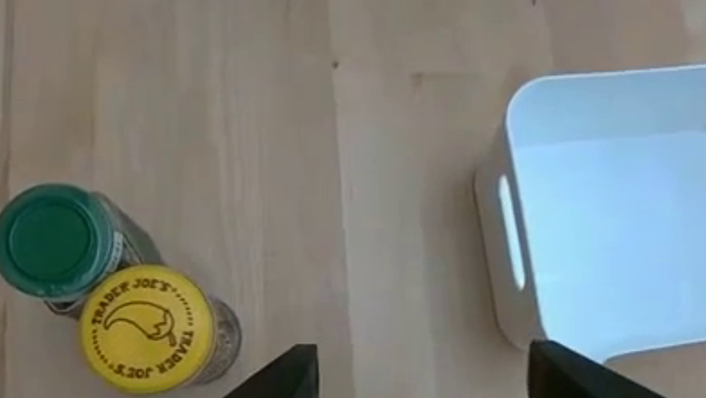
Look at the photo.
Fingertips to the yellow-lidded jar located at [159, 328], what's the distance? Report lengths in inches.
About 5.5 inches
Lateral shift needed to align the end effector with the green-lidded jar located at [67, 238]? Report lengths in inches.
Left by 4.9 inches
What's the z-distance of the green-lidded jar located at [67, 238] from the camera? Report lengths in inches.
About 8.7 inches
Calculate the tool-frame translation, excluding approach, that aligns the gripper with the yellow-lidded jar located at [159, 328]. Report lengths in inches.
Left by 3.4 inches; down by 1.7 inches
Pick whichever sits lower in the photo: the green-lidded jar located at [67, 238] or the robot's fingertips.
The robot's fingertips
